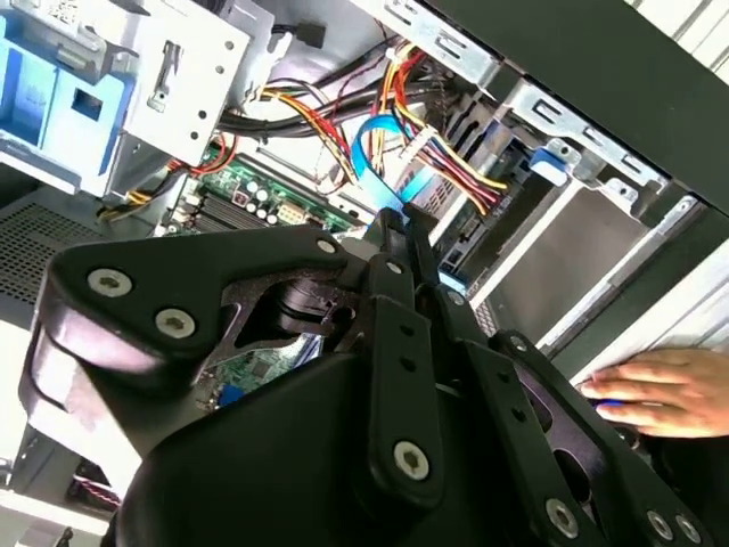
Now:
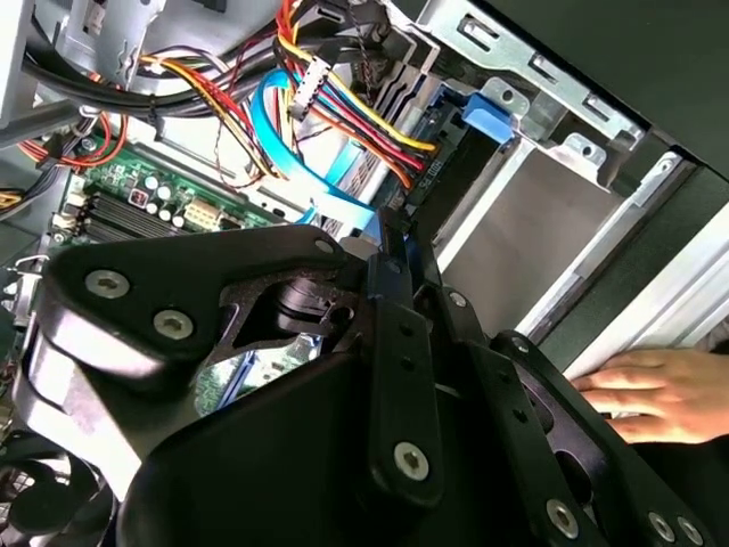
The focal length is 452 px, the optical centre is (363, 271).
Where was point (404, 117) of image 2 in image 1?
[482, 160]
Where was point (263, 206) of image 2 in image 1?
[340, 208]
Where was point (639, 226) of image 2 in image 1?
[661, 249]
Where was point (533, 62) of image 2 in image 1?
[586, 131]
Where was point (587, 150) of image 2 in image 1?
[623, 191]
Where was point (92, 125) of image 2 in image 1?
[211, 140]
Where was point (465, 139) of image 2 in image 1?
[529, 180]
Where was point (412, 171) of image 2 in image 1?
[488, 203]
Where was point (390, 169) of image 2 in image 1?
[469, 198]
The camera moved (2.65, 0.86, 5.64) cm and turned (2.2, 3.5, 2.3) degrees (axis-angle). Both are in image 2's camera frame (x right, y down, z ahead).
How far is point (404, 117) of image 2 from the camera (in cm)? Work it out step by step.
In image 1: (482, 160)
Lens distortion: small
Without the rotation = (482, 160) rotated by (-2.2, -3.5, -2.3) degrees = (448, 176)
Parallax in y = 176 - 117 = 59 px
Pixels from centre = 176 - 271 = -95 px
Depth = (focal length * move down - pixels from centre * move ahead) / parallax = (452 * 0.86 - (-95) * 5.64) / 59 = (388.72 - (-535.8)) / 59 = 924.52 / 59 = 15.7 cm
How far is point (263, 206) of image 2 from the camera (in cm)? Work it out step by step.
In image 1: (340, 208)
Lens distortion: small
Without the rotation = (340, 208) rotated by (-2.2, -3.5, -2.3) degrees = (310, 227)
Parallax in x = 310 - 263 = 47 px
Pixels from centre = 310 - 363 = -53 px
Depth = (focal length * move right - pixels from centre * move ahead) / parallax = (452 * 2.65 - (-53) * 5.64) / 47 = (1197.8 - (-298.92)) / 47 = 1496.72 / 47 = 31.8 cm
